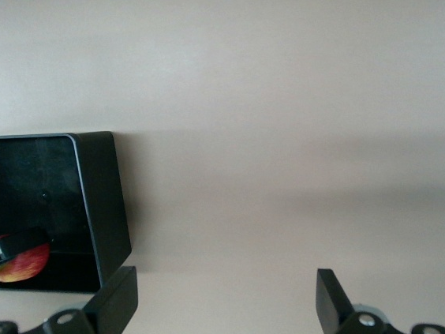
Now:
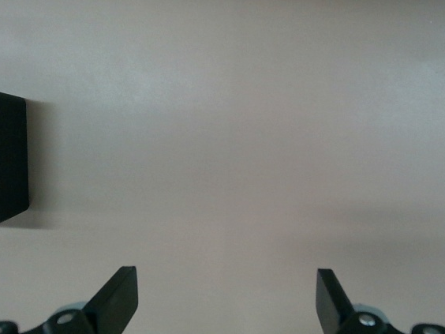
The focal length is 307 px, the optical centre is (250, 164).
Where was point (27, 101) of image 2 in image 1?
[115, 135]
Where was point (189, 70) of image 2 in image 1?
[308, 73]
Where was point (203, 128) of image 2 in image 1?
[331, 146]
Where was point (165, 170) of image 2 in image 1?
[284, 202]
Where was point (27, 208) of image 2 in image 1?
[129, 254]
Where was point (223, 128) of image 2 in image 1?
[357, 143]
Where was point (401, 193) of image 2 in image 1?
out of view
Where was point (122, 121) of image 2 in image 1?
[227, 147]
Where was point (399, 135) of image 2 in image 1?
out of view
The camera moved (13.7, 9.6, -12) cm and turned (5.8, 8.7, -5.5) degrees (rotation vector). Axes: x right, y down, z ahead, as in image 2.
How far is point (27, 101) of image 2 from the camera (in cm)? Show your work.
Match in image 1: (115, 135)
Lens distortion: small
Without the rotation = (115, 135) rotated by (-5.8, -8.7, 5.5) degrees = (58, 149)
Shift in y = 149 - 101 = 48 px
Pixels from centre = 149 - 164 = -15 px
Depth = (focal length × move down - pixels from centre × move ahead) / shift = (307 × 9.6 - (-15) × (-12)) / 48 = (2947.2 - 180) / 48 = 2767.2 / 48 = 57.6 cm
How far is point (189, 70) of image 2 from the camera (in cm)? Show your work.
Match in image 1: (308, 73)
Lens distortion: small
Without the rotation = (308, 73) rotated by (-5.8, -8.7, 5.5) degrees = (267, 111)
Shift in x = 267 - 189 = 78 px
Pixels from centre = 267 - 250 = 17 px
Depth = (focal length × move right - pixels from centre × move ahead) / shift = (307 × 13.7 - 17 × (-12)) / 78 = (4205.9 - (-204)) / 78 = 4409.9 / 78 = 56.5 cm
